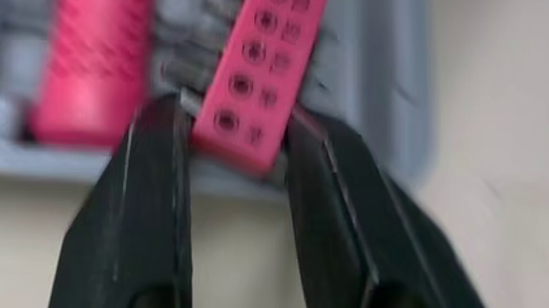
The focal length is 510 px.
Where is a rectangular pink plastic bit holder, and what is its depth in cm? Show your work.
Location: (261, 58)
Opposite edges: (227, 41), (306, 73)
Size in pixels = sqrt((306 - 227)^2 + (73 - 41)^2) = 85 px
Actual size: about 1.7 cm
Depth = focal length * actual size / size in pixels = 510 * 1.7 / 85 = 10.2 cm
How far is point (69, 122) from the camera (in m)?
0.10
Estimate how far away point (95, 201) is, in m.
0.07
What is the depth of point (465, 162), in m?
0.13
